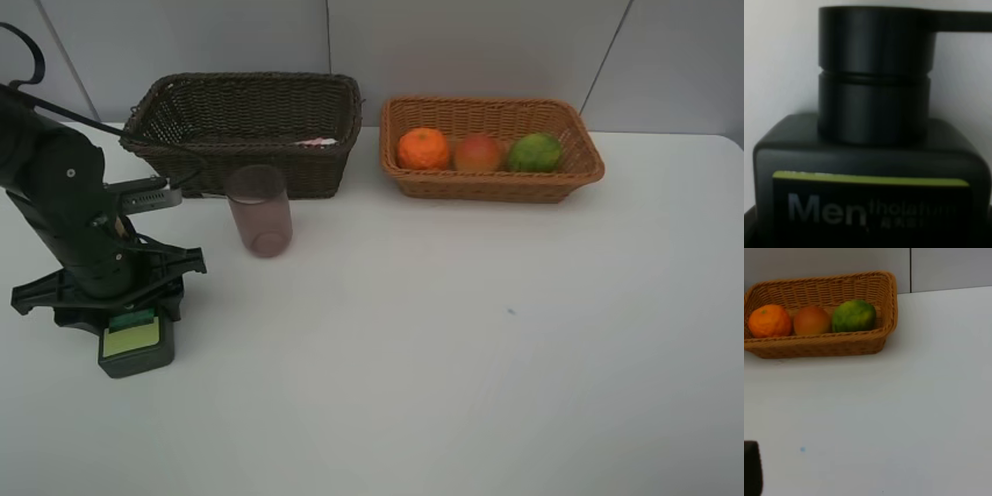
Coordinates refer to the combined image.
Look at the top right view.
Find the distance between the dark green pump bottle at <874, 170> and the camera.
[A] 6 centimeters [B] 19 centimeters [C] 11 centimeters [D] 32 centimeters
[A]
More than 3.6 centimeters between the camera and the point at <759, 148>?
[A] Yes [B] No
[A]
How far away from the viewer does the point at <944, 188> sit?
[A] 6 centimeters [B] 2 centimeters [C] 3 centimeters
[A]
